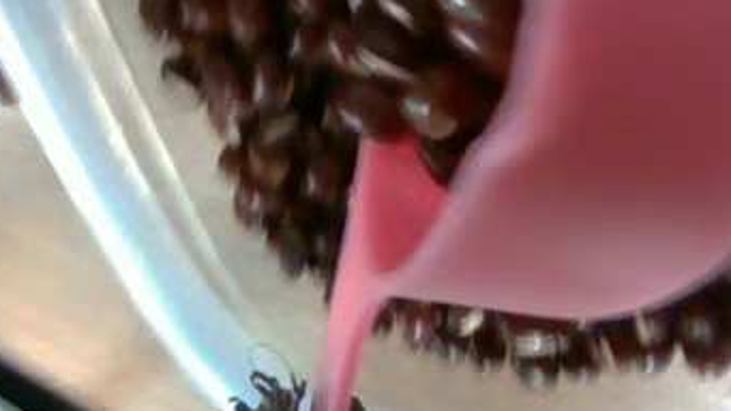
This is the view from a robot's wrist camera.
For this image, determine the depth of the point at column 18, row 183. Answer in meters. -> Around 0.275 m.
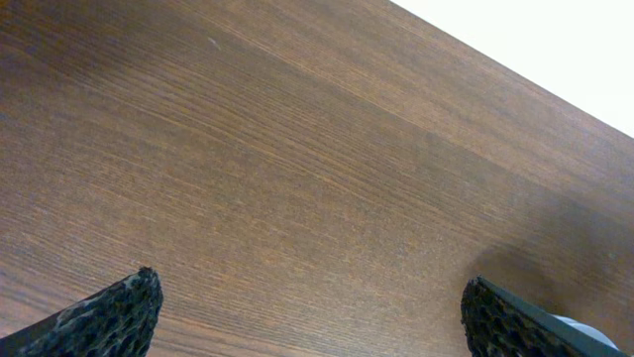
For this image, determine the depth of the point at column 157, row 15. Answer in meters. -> Around 0.291 m.
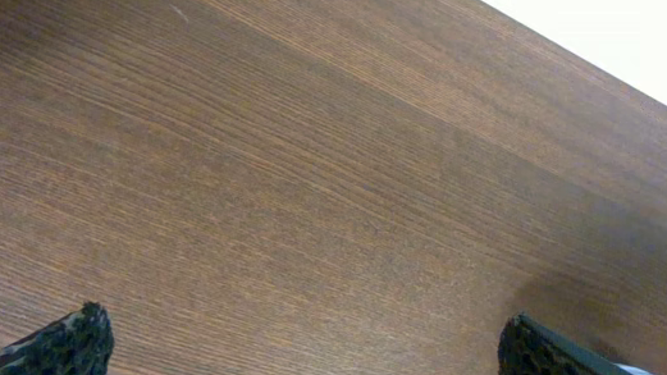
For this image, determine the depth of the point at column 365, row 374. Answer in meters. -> Around 0.279 m.
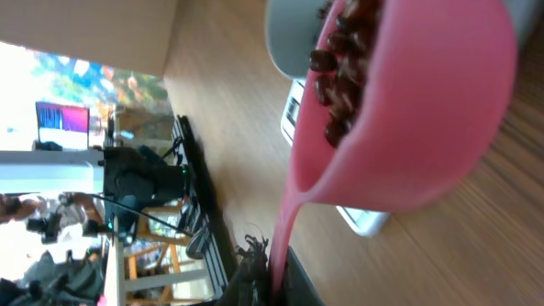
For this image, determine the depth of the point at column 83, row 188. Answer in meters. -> Around 0.465 m.
